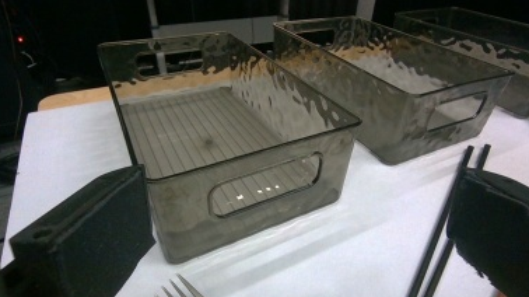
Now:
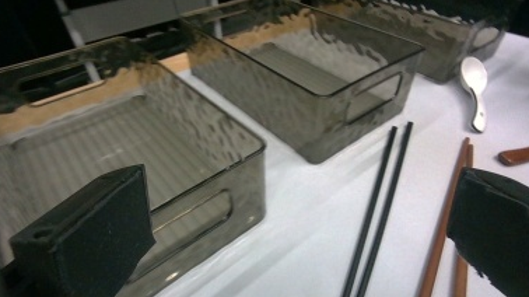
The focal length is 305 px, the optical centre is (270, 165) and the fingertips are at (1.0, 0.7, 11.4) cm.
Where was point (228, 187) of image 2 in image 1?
[322, 151]
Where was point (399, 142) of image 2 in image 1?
[476, 160]
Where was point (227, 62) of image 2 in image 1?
[314, 65]
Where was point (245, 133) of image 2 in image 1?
[339, 112]
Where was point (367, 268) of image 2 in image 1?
[441, 260]
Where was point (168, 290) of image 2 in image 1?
[246, 241]
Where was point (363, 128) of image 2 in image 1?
[439, 141]
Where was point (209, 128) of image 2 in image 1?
[296, 112]
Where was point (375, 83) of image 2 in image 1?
[462, 95]
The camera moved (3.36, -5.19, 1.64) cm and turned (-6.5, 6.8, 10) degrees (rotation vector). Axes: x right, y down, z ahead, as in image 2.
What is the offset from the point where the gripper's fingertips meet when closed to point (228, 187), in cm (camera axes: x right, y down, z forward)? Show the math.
Same point in image 1: (322, 151)
Lens distortion: small
Corrected for the turn = (322, 151) rotated by (6.5, -6.8, -10) degrees = (280, 111)
Shift in y = 111 - 187 = -76 px
Pixels from centre = 111 - 165 = -54 px
Depth = (focal length * move down - pixels from centre * move ahead) / shift = (305 * (-5.19) - (-54) * 1.64) / (-76) = (-1582.95 - (-88.56)) / (-76) = -1494.39 / (-76) = 19.7 cm
Right of the camera = (x - centre x) * depth / focal length = (228 - 270) * 19.7 / 305 = -2.7 cm
Down from the camera = (y - centre y) * depth / focal length = (187 - 165) * 19.7 / 305 = 1.4 cm
Offset = (right, down, depth) - fingertips = (-2.7, 1.4, 19.7) - (1.0, 0.7, 11.4) = (-3.7, 0.7, 8.3) cm
If I closed now, would that point be between the fingertips? no
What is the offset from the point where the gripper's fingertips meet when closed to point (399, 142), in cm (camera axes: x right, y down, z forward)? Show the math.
Same point in image 1: (476, 160)
Lens distortion: small
Corrected for the turn = (476, 160) rotated by (6.5, -6.8, -10) degrees = (423, 96)
Shift in y = 96 - 142 = -46 px
Pixels from centre = 96 - 165 = -69 px
Depth = (focal length * move down - pixels from centre * move ahead) / shift = (305 * (-5.19) - (-69) * 1.64) / (-46) = (-1582.95 - (-113.16)) / (-46) = -1469.79 / (-46) = 32.0 cm
Right of the camera = (x - centre x) * depth / focal length = (399 - 270) * 32.0 / 305 = 13.5 cm
Down from the camera = (y - centre y) * depth / focal length = (142 - 165) * 32.0 / 305 = -2.4 cm
Offset = (right, down, depth) - fingertips = (13.5, -2.4, 32.0) - (1.0, 0.7, 11.4) = (12.5, -3.1, 20.6) cm
If I closed now, would that point be between the fingertips? no
